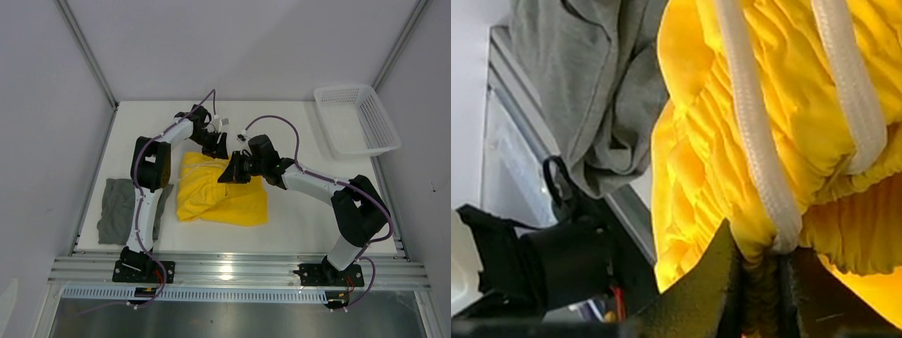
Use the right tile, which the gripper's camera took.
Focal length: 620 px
Now determine: the surface at (464, 151) or the white drawstring at (830, 5), which is farther from the camera?
surface at (464, 151)
Would you say the surface at (510, 336) sits under 1 in away from the camera?
No
Is the distance from the camera to the surface at (601, 67) smaller than the distance from the camera to the surface at (861, 175)?
No
Under 28 in from the camera, the surface at (621, 208)?
Yes
Quick one: depth of the surface at (839, 141)? I need it in inches. Round it. Number only.
5
Estimate the camera's range to the surface at (863, 177). I need it in inches. Round it. Number only.
5
What's the length of the vector from the surface at (601, 67) to the white drawstring at (830, 5)? I need it in inches. Round it. Number only.
11
